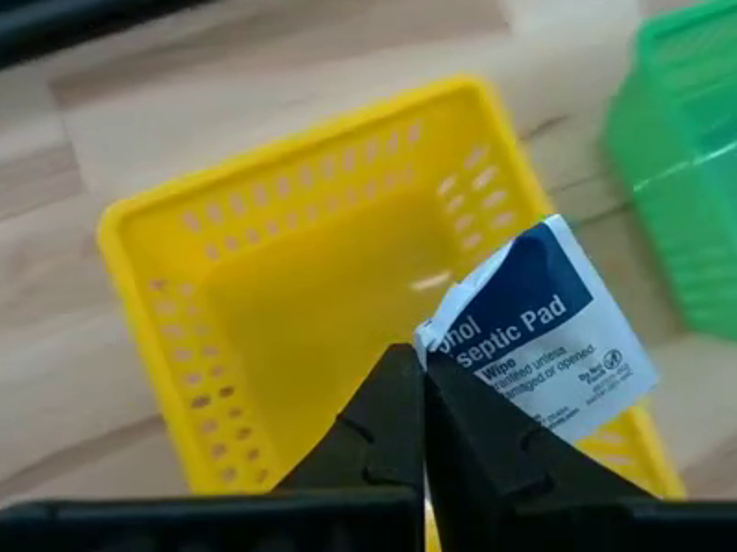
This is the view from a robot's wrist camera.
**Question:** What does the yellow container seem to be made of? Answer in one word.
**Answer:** Plastic

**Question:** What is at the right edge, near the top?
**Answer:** A green basket

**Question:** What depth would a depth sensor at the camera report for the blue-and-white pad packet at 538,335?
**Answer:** 110 millimetres.

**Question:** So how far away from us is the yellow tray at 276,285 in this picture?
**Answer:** 210 millimetres.

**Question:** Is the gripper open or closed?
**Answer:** The gripper is closed on a packet.

